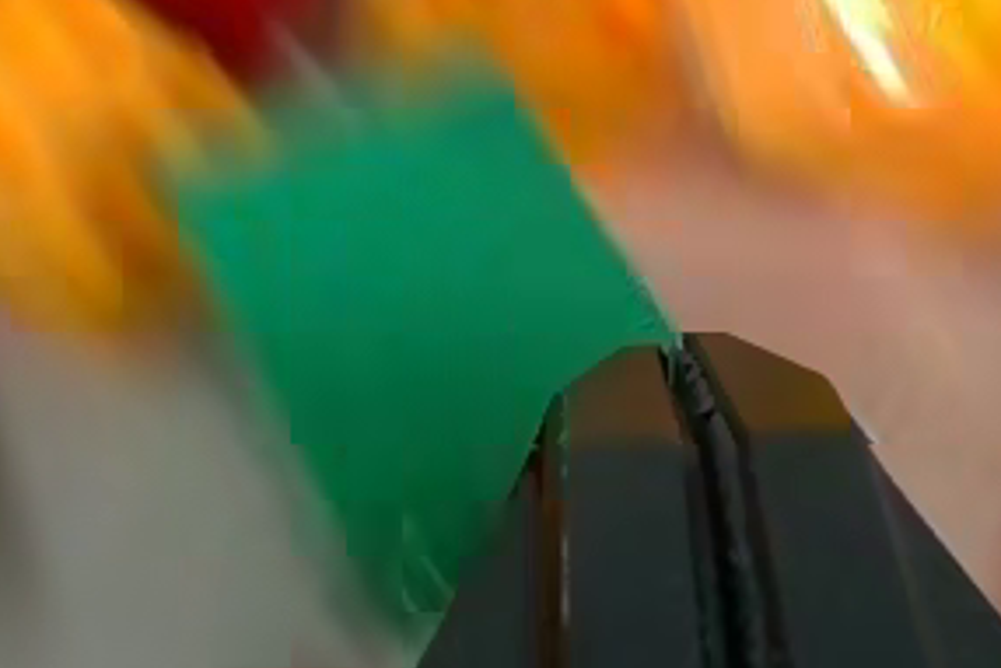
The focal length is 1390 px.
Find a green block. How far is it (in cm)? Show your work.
Pixel: (411, 274)
Edges: (280, 414), (593, 222)
Apparent size = sqrt((593 - 280)^2 + (414 - 222)^2) = 367 px
True size ≈ 3.3 cm
Depth = focal length * true size / apparent size = 1390 * 3.3 / 367 = 12.5 cm
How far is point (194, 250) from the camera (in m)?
0.120
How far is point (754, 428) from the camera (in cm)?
7.7
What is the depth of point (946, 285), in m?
0.164
